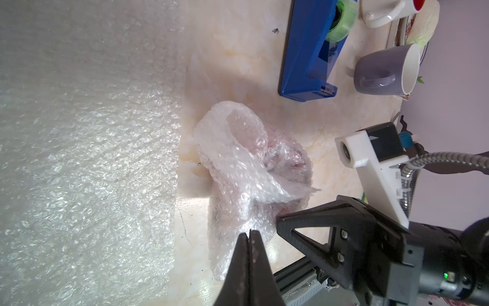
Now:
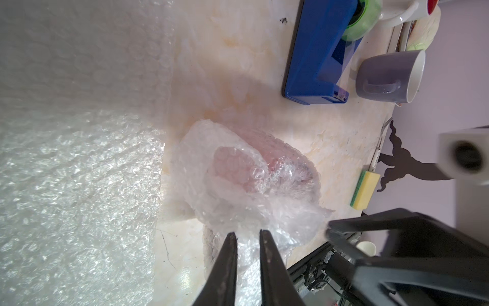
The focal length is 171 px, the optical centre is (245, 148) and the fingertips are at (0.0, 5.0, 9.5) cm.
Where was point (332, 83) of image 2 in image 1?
[319, 79]
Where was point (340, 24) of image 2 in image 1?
[322, 29]
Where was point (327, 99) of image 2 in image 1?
[317, 94]
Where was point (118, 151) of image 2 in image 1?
[146, 141]
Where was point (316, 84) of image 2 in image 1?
[306, 81]
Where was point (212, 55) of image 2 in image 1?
[215, 65]
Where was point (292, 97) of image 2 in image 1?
[287, 95]
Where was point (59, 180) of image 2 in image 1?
[107, 161]
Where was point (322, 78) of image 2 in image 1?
[312, 76]
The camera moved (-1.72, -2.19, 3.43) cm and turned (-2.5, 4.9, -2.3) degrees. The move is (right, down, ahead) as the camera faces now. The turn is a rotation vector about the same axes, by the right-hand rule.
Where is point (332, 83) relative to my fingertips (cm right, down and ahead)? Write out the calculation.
Same point in image 1: (319, 79)
Lens distortion: small
With the camera's turn undone = (319, 79) rotated by (2.5, -4.9, 2.3) degrees = (306, 75)
Parallax in x = 306 - 332 = -26 px
Pixels from centre = 306 - 245 = 61 px
Depth = (focal length * move right - pixels from centre * move ahead) / parallax = (171 * (-1.72) - 61 * 3.43) / (-26) = (-294.12 - 209.23) / (-26) = -503.35 / (-26) = 19.4 cm
Right of the camera ≈ 9.9 cm
Down from the camera ≈ -6.8 cm
From the fingertips = (right, down, depth) - fingertips = (9.9, -6.8, 19.4) - (0.0, 5.0, 9.5) = (9.9, -11.8, 9.9) cm
Between the fingers? no
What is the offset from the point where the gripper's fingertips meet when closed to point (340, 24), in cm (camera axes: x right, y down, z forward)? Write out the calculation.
Same point in image 1: (322, 29)
Lens distortion: small
With the camera's turn undone = (322, 29) rotated by (2.5, -4.9, 2.3) degrees = (312, 25)
Parallax in x = 312 - 340 = -28 px
Pixels from centre = 312 - 245 = 67 px
Depth = (focal length * move right - pixels from centre * move ahead) / parallax = (171 * (-1.72) - 67 * 3.43) / (-28) = (-294.12 - 229.81) / (-28) = -523.93 / (-28) = 18.7 cm
Right of the camera ≈ 10.4 cm
Down from the camera ≈ -12.7 cm
From the fingertips = (right, down, depth) - fingertips = (10.4, -12.7, 18.7) - (0.0, 5.0, 9.5) = (10.4, -17.7, 9.2) cm
Between the fingers? no
